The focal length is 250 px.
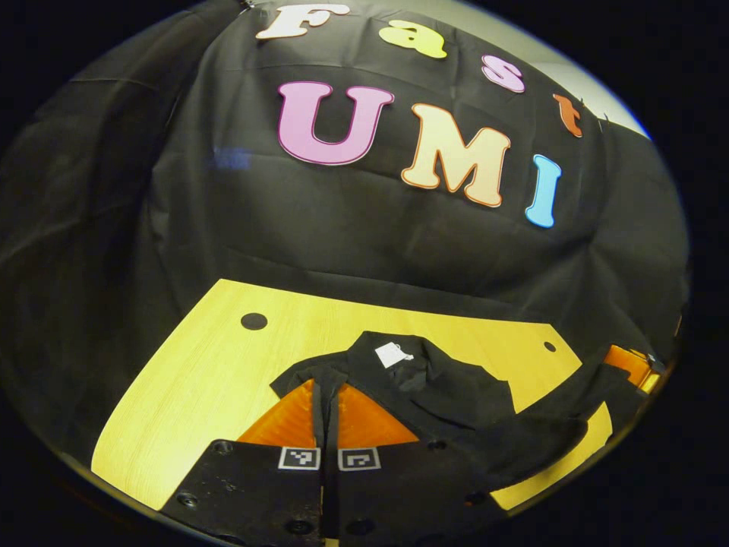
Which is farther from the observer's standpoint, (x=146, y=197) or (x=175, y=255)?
(x=175, y=255)

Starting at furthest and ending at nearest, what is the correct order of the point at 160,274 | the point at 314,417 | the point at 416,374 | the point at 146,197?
1. the point at 160,274
2. the point at 146,197
3. the point at 416,374
4. the point at 314,417

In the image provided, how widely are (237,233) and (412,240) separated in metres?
0.521

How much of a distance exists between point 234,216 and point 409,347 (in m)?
0.612

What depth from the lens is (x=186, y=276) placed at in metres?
0.644

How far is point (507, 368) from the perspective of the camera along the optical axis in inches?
17.55

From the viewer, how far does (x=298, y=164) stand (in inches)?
22.32

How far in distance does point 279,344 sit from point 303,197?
0.441 metres

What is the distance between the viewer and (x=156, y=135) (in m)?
0.374

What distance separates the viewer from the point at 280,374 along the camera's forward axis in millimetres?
311

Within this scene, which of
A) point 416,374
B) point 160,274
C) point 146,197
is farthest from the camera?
point 160,274

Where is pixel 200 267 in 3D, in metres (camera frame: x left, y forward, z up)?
(0.542, 0.667, 0.024)

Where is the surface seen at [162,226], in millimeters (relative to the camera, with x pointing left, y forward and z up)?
(605, 527, 168)

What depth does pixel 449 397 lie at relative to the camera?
319 mm

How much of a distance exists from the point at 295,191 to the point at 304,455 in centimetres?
65.4

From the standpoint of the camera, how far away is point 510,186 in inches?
24.43

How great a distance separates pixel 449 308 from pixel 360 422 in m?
0.776

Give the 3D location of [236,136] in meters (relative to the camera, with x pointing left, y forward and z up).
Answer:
(0.343, 0.507, 0.450)

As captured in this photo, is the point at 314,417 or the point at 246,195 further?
the point at 246,195

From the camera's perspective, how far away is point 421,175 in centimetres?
60.4

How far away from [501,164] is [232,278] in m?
0.963

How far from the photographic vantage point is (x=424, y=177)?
60.7 centimetres

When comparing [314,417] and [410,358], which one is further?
[410,358]
